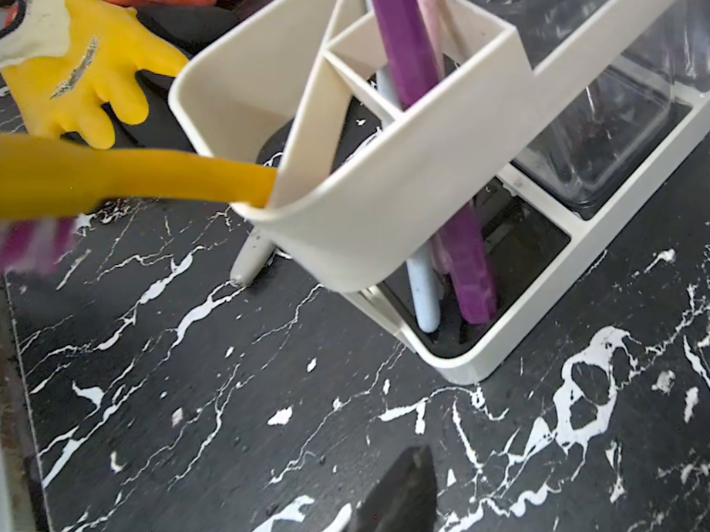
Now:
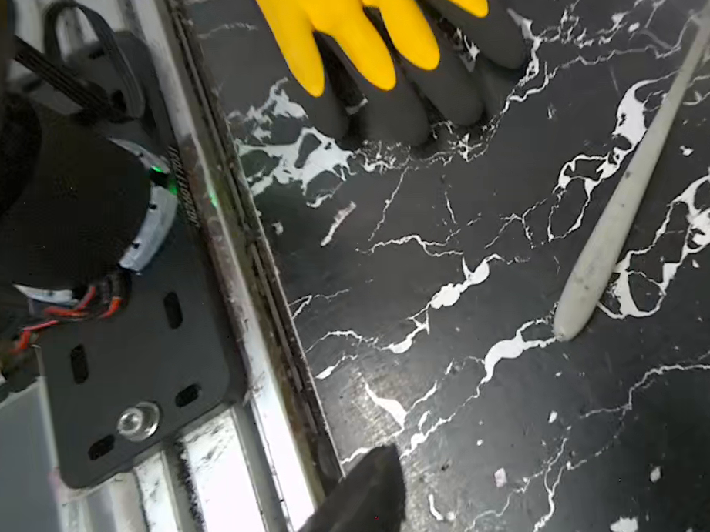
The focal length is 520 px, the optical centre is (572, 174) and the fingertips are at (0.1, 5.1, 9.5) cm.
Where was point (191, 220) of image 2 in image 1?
out of view
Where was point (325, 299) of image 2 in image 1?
[51, 329]
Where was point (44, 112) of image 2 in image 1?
out of view
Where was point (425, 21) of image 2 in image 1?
[143, 93]
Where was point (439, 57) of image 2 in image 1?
[148, 112]
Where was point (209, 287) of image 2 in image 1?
out of view
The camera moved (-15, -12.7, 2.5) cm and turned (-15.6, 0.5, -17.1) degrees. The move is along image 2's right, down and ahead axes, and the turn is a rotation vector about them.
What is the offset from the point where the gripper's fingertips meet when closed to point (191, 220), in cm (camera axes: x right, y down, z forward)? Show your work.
Match in image 1: out of view, so can't triangulate
Depth ≈ 23.5 cm
Right of the camera ≈ -17.2 cm
Down from the camera ≈ 1.9 cm
From the fingertips = (right, down, depth) - fingertips = (-17.2, 1.9, 23.5) - (0.1, 5.1, 9.5) = (-17.3, -3.2, 14.0) cm
Would the fingertips close on that exact spot? no
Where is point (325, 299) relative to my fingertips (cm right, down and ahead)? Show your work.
Match in image 1: (51, 329)
Lens distortion: small
With the camera's turn undone = (51, 329) rotated by (15.6, -0.5, 17.1) degrees = (42, 26)
Disparity in x = 42 - 325 = -283 px
Pixels from centre = 42 - 572 = -530 px
Depth = (focal length × move right - pixels from centre × move ahead) / disparity = (520 × (-15) - (-530) × 2.5) / (-283) = (-7800 - (-1325)) / (-283) = -6475 / (-283) = 22.9 cm
Right of the camera ≈ -10.9 cm
Down from the camera ≈ 5.1 cm
From the fingertips = (right, down, depth) - fingertips = (-10.9, 5.1, 22.9) - (0.1, 5.1, 9.5) = (-11.0, 0.0, 13.4) cm
Would the fingertips close on that exact spot? no
